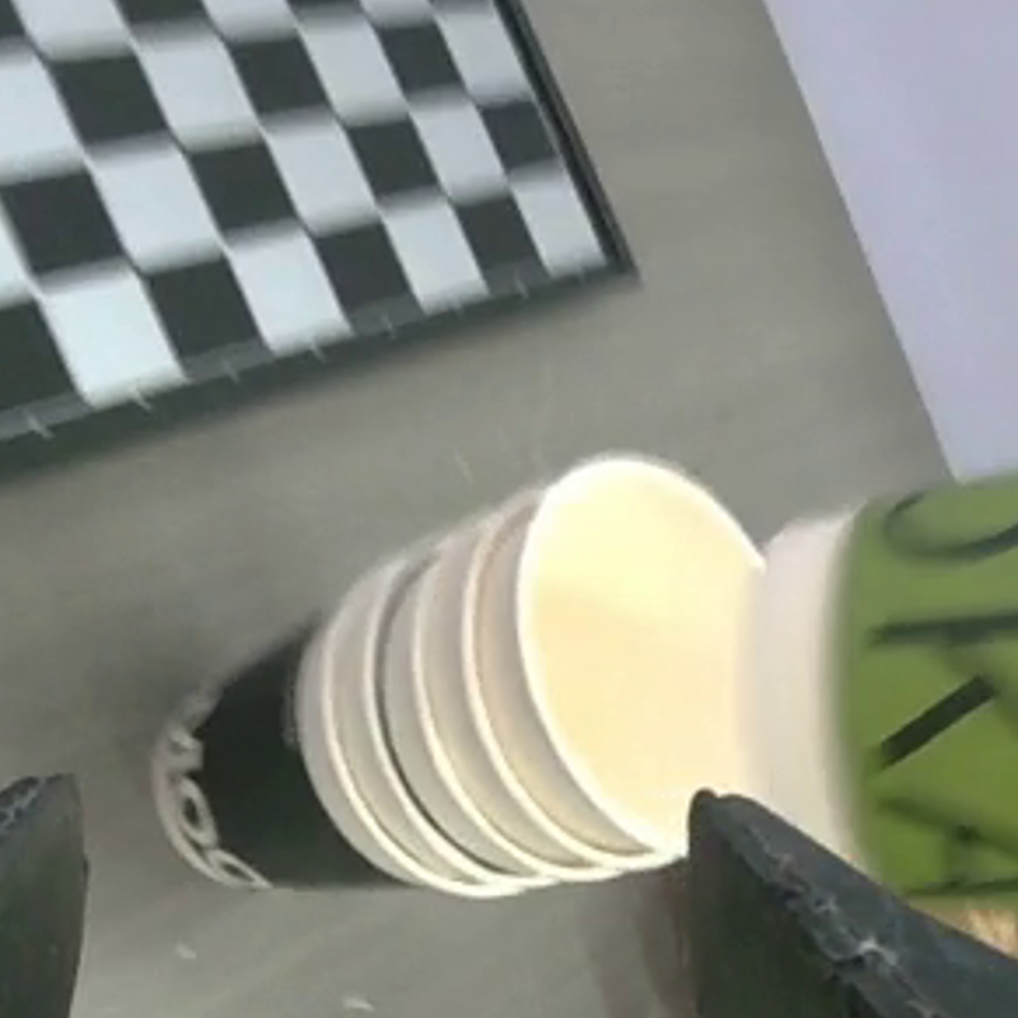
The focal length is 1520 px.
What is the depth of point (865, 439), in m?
0.72
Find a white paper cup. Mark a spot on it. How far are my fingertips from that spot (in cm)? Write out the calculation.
Where the fingertips would meet: at (379, 820), depth ≈ 14.9 cm
White paper cup: at (617, 578), depth ≈ 32.7 cm
Ahead = object depth - fingertip depth = 32.7 - 14.9 = 17.8 cm
Right of the fingertips ≈ 4.8 cm
Down from the fingertips ≈ -3.1 cm
Total distance = √(ahead² + right² + down²) = √(17.8² + 4.8² + (-3.1)²) = 18.7 cm
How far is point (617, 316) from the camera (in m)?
0.63
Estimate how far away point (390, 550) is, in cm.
52.1
